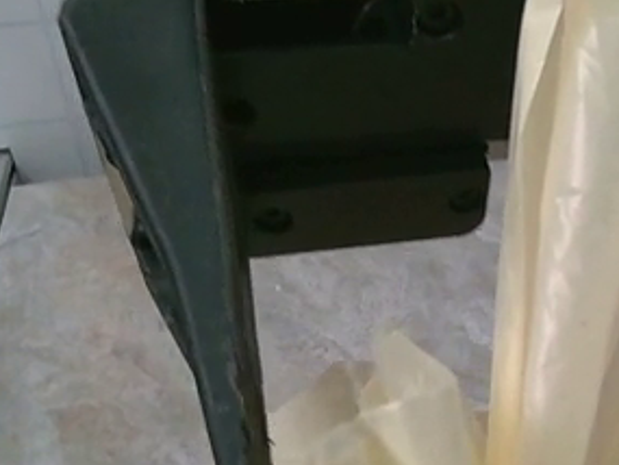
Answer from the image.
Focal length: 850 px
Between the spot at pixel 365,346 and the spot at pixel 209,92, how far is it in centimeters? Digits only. 45.0
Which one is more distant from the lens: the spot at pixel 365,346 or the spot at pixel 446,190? spot at pixel 365,346
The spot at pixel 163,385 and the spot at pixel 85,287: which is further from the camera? spot at pixel 85,287
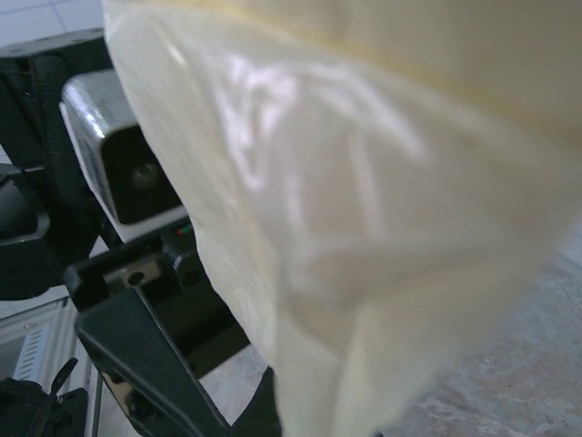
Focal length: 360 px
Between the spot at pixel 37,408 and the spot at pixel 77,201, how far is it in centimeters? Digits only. 30.5
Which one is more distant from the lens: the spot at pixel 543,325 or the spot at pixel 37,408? spot at pixel 543,325
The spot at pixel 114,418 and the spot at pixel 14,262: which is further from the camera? spot at pixel 114,418
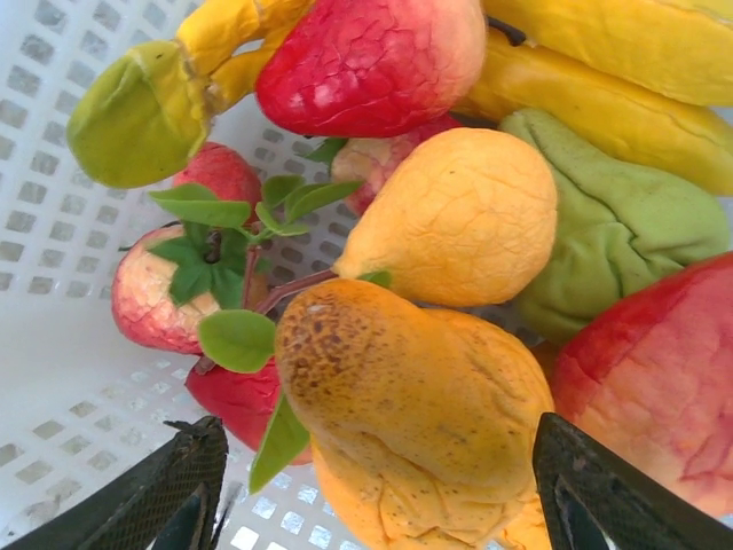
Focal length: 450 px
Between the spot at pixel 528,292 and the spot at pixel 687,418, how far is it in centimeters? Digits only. 5.8
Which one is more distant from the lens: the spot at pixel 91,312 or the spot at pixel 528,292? spot at pixel 91,312
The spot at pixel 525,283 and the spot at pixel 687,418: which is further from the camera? spot at pixel 525,283
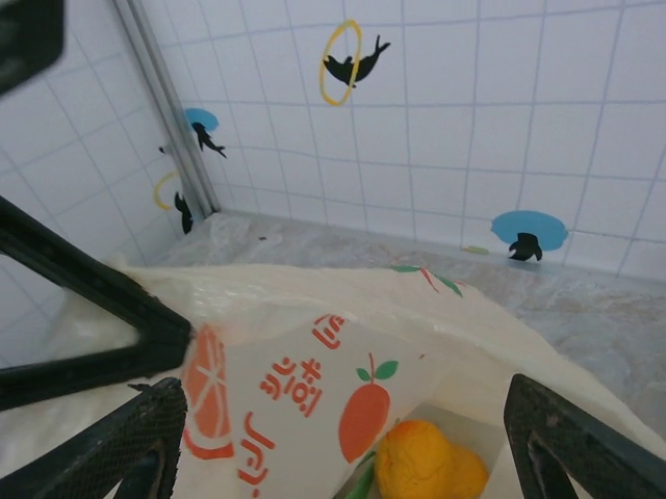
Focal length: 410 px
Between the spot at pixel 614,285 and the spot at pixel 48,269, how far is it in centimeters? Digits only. 53.4
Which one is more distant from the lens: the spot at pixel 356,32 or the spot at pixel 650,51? spot at pixel 356,32
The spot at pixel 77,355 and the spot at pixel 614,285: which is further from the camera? spot at pixel 614,285
